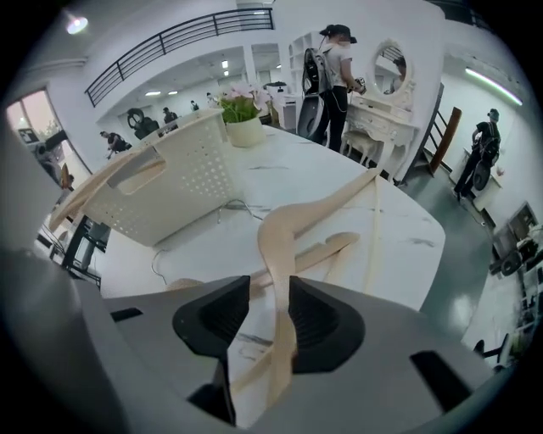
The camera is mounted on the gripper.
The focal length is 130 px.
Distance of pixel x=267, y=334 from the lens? The camera is 107 mm from pixel x=267, y=334.
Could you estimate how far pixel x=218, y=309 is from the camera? I'd estimate 62 mm.
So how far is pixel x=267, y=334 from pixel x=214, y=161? Around 219 mm.
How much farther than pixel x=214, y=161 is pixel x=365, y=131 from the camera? Roughly 893 mm.
